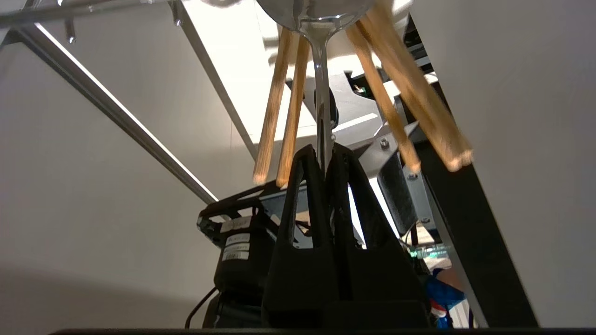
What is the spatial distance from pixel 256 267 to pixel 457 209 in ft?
0.797

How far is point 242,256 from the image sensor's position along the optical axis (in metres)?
0.392

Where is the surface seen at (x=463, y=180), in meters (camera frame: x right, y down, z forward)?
(0.154, 0.010, 0.280)

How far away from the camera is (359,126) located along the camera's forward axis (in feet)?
2.344

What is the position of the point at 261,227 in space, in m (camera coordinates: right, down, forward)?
(-0.049, 0.079, 0.413)

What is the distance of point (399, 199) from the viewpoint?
0.371m

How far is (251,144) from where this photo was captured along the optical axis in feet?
4.037

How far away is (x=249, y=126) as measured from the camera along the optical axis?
1.205 meters

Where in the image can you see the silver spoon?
(321, 93)

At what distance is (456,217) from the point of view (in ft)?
0.871

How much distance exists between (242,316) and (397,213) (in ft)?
0.744

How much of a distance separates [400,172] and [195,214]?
438 mm

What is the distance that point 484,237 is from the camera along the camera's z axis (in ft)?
0.802

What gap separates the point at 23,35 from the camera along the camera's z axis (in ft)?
1.051
